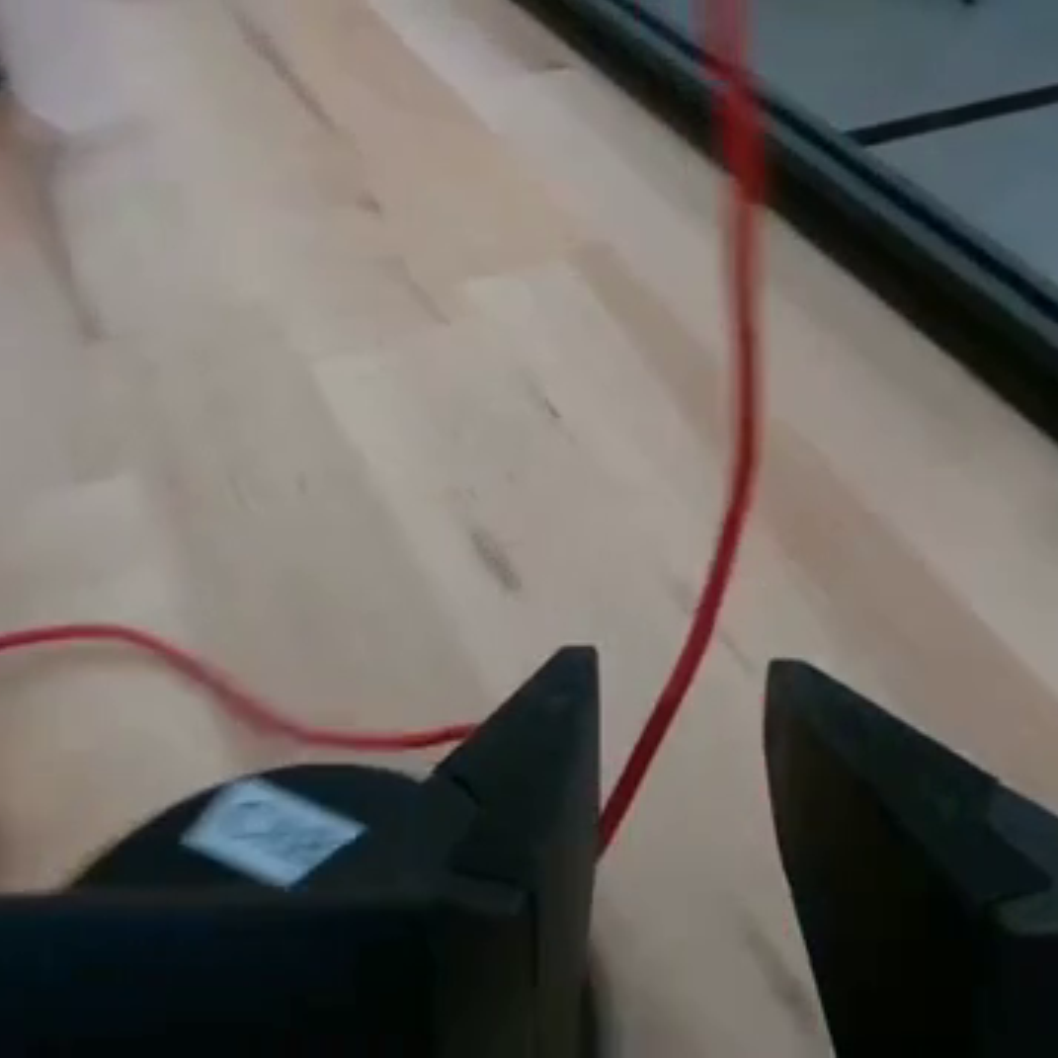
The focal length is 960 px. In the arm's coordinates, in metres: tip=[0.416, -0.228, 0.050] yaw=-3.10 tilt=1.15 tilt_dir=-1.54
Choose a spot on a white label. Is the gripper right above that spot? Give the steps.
White label: pixel (253, 837)
Going straight down, the gripper lands at: (658, 887)
Gap right in the image ≈ -0.050 m
Gap up in the image ≈ -0.011 m (measured parallel to the ground, though from here the point appears above the landing spot)
Image right, in the arm's axes = (cos(yaw), sin(yaw)) = (cos(-3.10), sin(-3.10)) = (-0.999, -0.042)
Image up, in the arm's axes = (-sin(yaw), cos(yaw)) = (0.042, -0.999)
Move = gap right × image right + gap up × image up = -0.050 × (-0.999, -0.042) + (-0.011) × (0.042, -0.999) = (0.049, 0.013) m
Goal = tip + move = (0.416, -0.228) + (0.049, 0.013) = (0.465, -0.215) m
Distance to move = √(0.049² + 0.013²) = 0.051 m
Lined up (within 0.02 m)? 0.051 ≥ 0.02, so no
